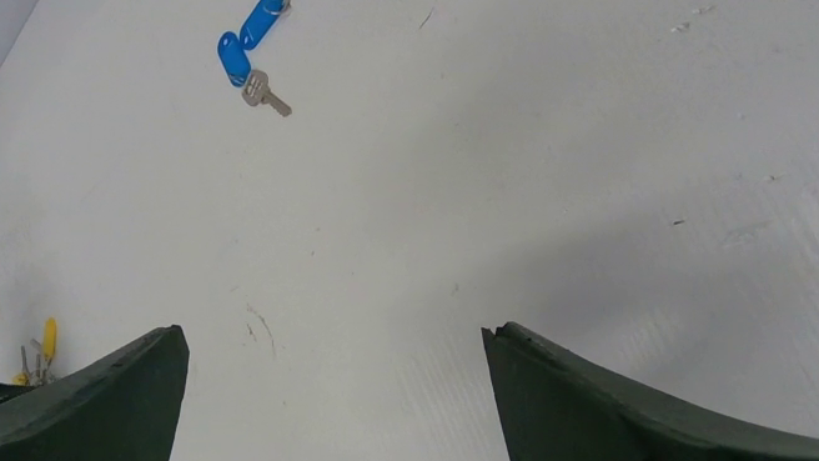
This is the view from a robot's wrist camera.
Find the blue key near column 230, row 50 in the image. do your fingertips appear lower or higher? lower
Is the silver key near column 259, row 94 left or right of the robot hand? left
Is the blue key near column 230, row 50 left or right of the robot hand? left
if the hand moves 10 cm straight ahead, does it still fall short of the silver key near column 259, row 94 yes
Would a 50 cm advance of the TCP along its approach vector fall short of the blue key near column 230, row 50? no
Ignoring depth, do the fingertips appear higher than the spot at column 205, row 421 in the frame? yes
